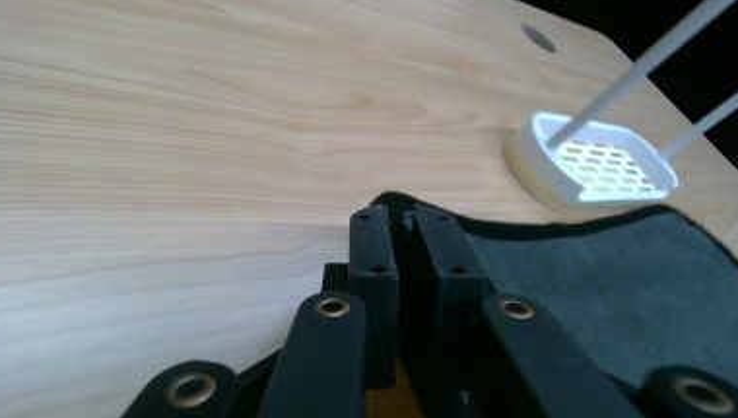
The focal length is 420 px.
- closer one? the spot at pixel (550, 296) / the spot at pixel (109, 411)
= spot at pixel (109, 411)
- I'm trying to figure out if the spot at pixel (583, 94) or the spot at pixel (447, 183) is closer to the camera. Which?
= spot at pixel (447, 183)
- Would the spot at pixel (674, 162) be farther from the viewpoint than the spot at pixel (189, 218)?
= yep
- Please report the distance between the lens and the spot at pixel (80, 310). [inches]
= 4.6
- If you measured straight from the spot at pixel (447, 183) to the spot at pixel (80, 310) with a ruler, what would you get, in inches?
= 7.0
